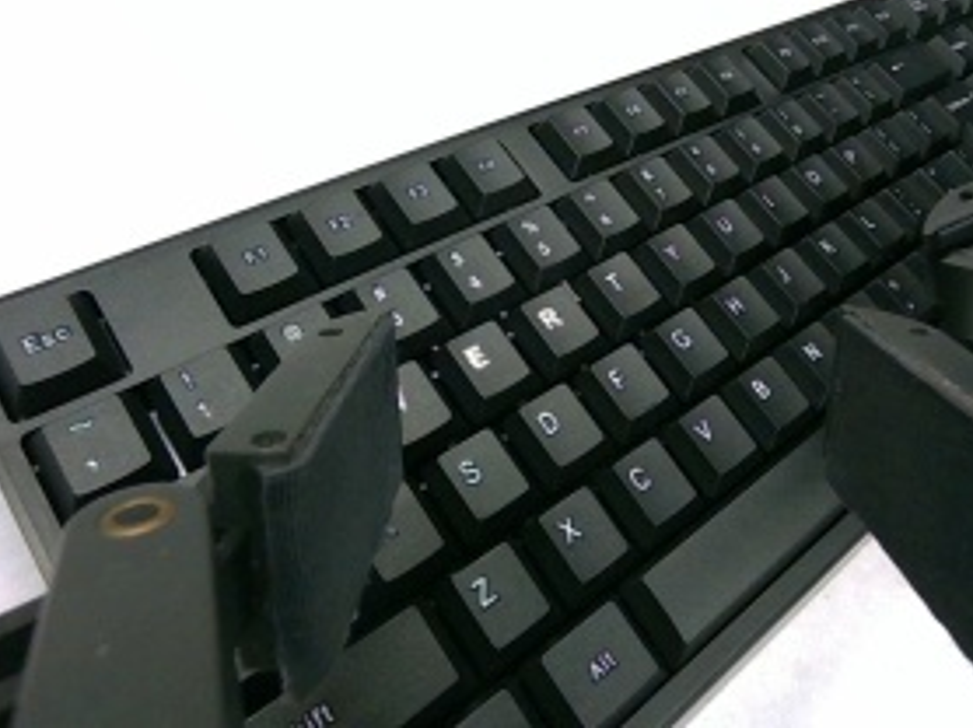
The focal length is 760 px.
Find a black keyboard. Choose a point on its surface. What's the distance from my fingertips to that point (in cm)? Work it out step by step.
Where the fingertips would meet: pixel (621, 359), depth ~ 11.4 cm
Black keyboard: pixel (610, 253), depth ~ 17.9 cm
Forward = object depth - fingertip depth = 17.9 - 11.4 = 6.5 cm
Right of the fingertips ~ 0.3 cm
Down from the fingertips ~ -2.0 cm
Distance = sqrt(forward**2 + right**2 + down**2) = sqrt(6.5**2 + 0.3**2 + (-2.0)**2) = 6.8 cm
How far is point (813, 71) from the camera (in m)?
0.24
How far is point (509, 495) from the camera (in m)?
0.14
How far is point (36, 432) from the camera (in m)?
0.12
